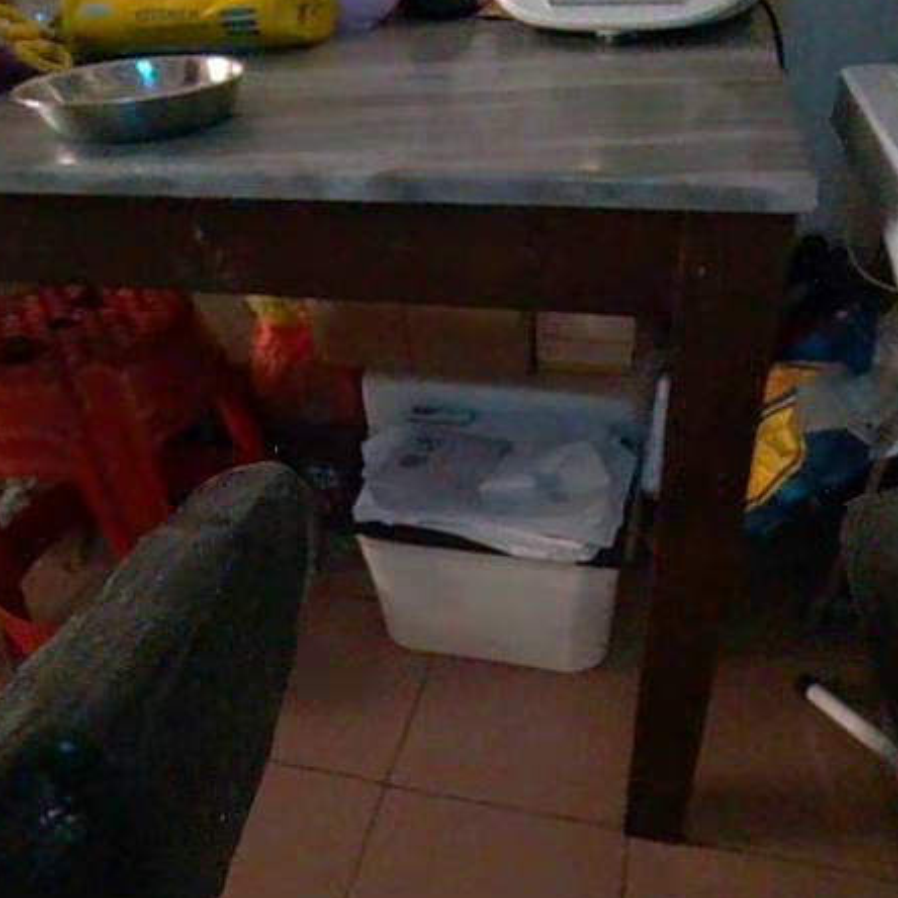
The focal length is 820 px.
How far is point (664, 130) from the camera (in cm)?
50.9
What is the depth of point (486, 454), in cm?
98.9
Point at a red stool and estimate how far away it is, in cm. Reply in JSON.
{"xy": [61, 387], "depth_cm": 82.1}
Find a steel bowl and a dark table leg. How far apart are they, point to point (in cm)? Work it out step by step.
Steel bowl: pixel (130, 100), depth ≈ 52.7 cm
Dark table leg: pixel (731, 255), depth ≈ 46.5 cm
Difference across the image ≈ 38.7 cm
Depth difference = 52.7 - 46.5 = 6.2 cm
Straight-line distance = √(difference across the image² + depth difference²) = √(38.7² + 6.2²) = 39.2 cm
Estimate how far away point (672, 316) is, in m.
0.505
